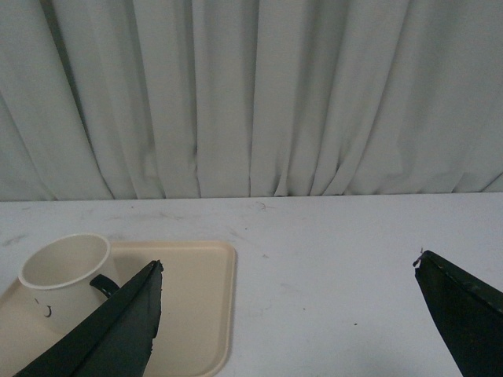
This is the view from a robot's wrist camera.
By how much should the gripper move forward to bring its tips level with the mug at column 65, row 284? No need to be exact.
0.15 meters.
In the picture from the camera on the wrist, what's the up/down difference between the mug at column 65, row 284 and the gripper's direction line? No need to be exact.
Down 0.17 meters.
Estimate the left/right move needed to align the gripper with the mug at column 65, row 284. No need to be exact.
Left 0.20 meters.
